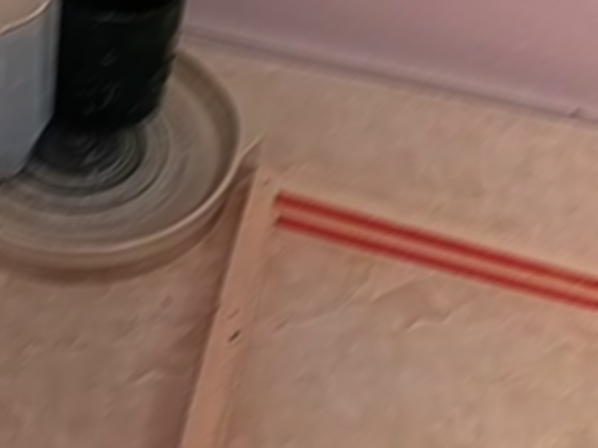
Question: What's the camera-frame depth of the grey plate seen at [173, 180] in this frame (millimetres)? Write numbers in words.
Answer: four hundred thirty-six millimetres

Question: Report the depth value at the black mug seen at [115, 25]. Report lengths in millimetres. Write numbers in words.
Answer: three hundred eighty-four millimetres

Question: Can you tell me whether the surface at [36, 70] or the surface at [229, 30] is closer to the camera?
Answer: the surface at [36, 70]

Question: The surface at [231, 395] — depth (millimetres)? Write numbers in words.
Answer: three hundred sixty-seven millimetres

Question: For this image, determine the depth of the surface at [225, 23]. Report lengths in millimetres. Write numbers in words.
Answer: five hundred sixty-five millimetres

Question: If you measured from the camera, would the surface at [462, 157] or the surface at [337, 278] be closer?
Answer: the surface at [337, 278]

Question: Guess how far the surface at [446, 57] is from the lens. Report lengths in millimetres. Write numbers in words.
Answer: five hundred eighty-four millimetres

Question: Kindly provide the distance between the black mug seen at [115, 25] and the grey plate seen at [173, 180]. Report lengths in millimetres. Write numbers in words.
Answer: ninety-five millimetres

